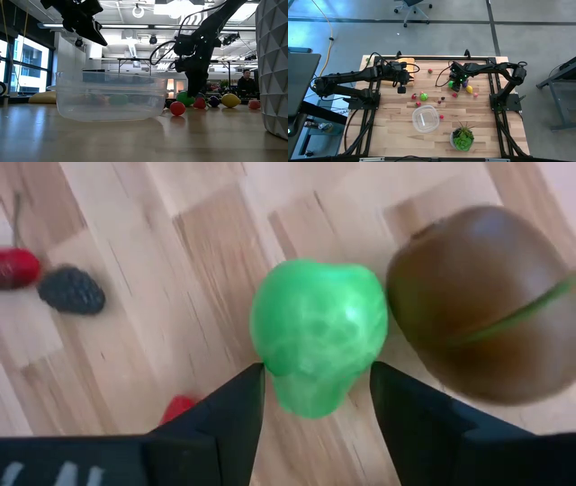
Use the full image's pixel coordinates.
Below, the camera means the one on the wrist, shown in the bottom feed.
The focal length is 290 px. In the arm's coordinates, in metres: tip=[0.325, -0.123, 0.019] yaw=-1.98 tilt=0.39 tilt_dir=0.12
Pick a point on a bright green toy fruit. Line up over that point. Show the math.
Bright green toy fruit: pixel (320, 333)
Spot straight below the gripper: (321, 374)
Error right in the image ≈ 0.001 m
Error up in the image ≈ 0.016 m
Image right, in the arm's axes = (cos(yaw), sin(yaw)) = (cos(-1.98), sin(-1.98)) = (-0.398, -0.917)
Image up, in the arm's axes = (-sin(yaw), cos(yaw)) = (0.917, -0.398)
Move = error right × image right + error up × image up = 0.001 × (-0.398, -0.917) + 0.016 × (0.917, -0.398) = (0.014, -0.007) m
Target = tip + move = (0.325, -0.123) + (0.014, -0.007) = (0.339, -0.130) m
Distance to move = √(0.014² + (-0.007)²) = 0.016 m
Lined up before the move (within 0.02 m)? 0.016 < 0.02, so yes
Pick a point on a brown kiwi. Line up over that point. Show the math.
Brown kiwi: pixel (481, 301)
Spot straight below the gripper: (321, 374)
Error right in the image ≈ 0.048 m
Error up in the image ≈ 0.026 m
Image right, in the arm's axes = (cos(yaw), sin(yaw)) = (cos(-1.98), sin(-1.98)) = (-0.398, -0.917)
Image up, in the arm's axes = (-sin(yaw), cos(yaw)) = (0.917, -0.398)
Move = error right × image right + error up × image up = 0.048 × (-0.398, -0.917) + 0.026 × (0.917, -0.398) = (0.005, -0.054) m
Target = tip + move = (0.325, -0.123) + (0.005, -0.054) = (0.330, -0.177) m
Distance to move = √(0.005² + (-0.054)²) = 0.054 m
Lined up before the move (within 0.02 m)? 0.054 ≥ 0.02, so no
